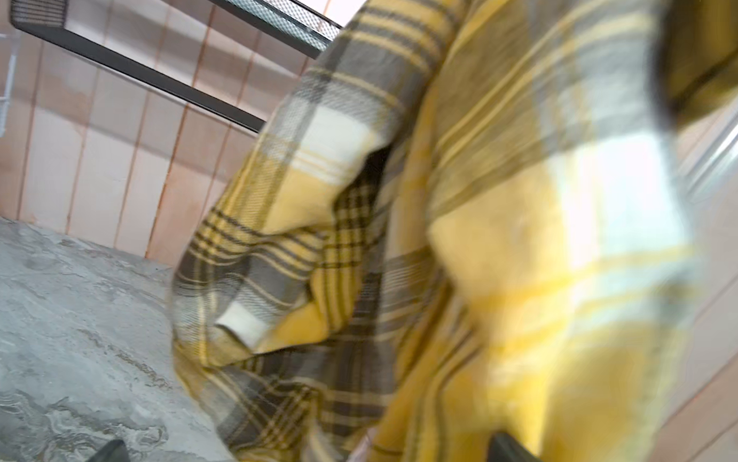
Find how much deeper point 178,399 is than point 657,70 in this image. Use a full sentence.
The extra depth of point 178,399 over point 657,70 is 9.9in.
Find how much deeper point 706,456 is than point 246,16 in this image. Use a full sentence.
The extra depth of point 706,456 over point 246,16 is 11.7in.
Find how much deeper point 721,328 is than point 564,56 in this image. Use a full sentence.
The extra depth of point 721,328 over point 564,56 is 25.3in.
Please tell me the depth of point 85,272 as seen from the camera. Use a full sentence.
From the viewpoint of this photo, point 85,272 is 16.9in away.
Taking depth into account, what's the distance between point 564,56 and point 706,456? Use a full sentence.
In the real scene, point 564,56 and point 706,456 are separated by 34.6in, point to point.
